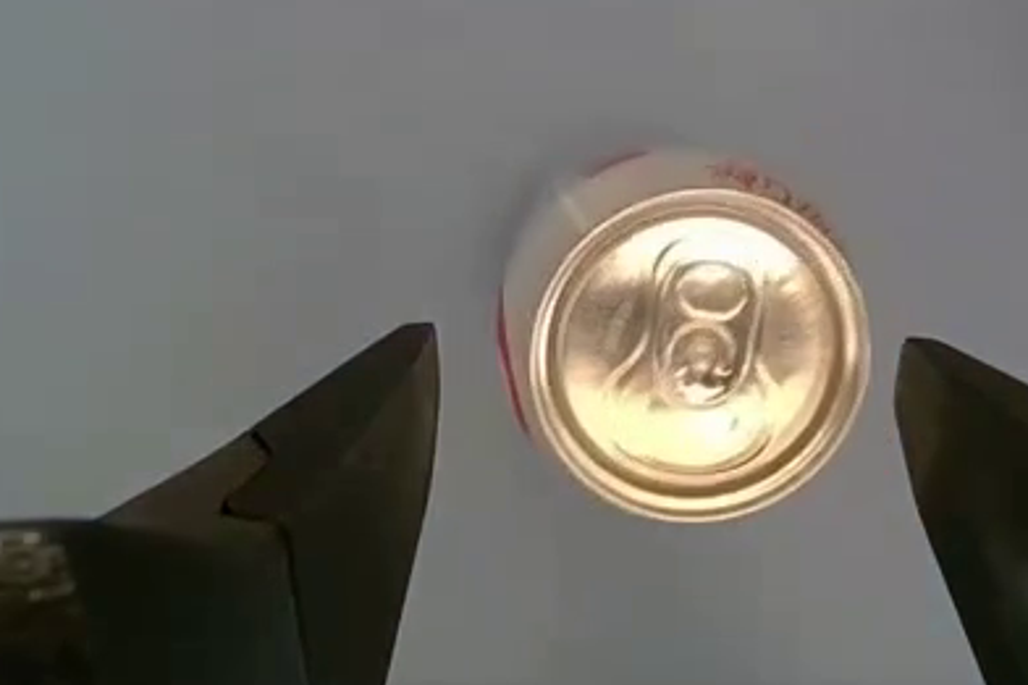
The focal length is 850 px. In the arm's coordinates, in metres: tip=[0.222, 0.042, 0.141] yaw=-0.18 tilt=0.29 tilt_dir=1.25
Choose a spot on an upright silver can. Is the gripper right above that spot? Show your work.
Upright silver can: at (675, 334)
Going straight down, the gripper lands at: (663, 344)
Offset right in the picture ≈ 0.002 m
Offset up in the picture ≈ 0.001 m
Picture right, in the arm's axes = (cos(yaw), sin(yaw)) = (cos(-0.18), sin(-0.18)) = (0.984, -0.179)
Picture up, in the arm's axes = (-sin(yaw), cos(yaw)) = (0.179, 0.984)
Move = offset right × picture right + offset up × picture up = 0.002 × (0.984, -0.179) + 0.001 × (0.179, 0.984) = (0.002, 0.001) m
Target = tip + move = (0.222, 0.042) + (0.002, 0.001) = (0.224, 0.043) m
Length of the move = √(0.002² + 0.001²) = 0.002 m
Lined up (within 0.02 m)? 0.002 < 0.02, so yes
